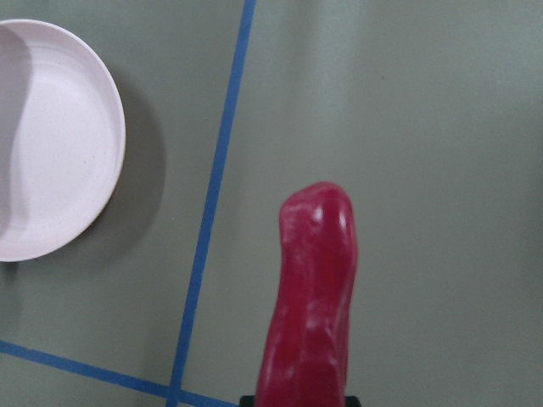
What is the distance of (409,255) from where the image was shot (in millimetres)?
311

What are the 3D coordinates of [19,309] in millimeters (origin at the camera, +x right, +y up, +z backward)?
(-221, -91, -344)

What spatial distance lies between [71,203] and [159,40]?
161 millimetres

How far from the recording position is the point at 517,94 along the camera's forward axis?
1.015ft

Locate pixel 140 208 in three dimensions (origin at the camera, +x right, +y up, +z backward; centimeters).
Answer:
(-11.2, -0.3, -33.7)

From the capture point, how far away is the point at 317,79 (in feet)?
1.071

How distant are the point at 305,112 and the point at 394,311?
17.6 centimetres

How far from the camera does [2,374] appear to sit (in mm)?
343

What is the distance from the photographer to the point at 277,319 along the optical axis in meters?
0.148

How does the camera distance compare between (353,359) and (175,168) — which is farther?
(175,168)

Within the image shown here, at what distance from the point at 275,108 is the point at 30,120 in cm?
21.7

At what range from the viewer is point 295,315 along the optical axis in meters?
0.143

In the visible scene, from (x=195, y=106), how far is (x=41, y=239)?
0.174 m

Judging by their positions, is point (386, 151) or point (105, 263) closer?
point (386, 151)

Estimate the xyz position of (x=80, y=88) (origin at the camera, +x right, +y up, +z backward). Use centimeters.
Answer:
(-16.6, 10.1, -34.1)

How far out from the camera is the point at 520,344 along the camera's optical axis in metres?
0.299

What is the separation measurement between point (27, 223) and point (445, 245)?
350 mm

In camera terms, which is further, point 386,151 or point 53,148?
point 53,148

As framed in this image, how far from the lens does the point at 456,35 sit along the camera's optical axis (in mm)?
317

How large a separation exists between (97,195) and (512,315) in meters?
0.347

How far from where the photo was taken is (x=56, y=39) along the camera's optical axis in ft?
1.083
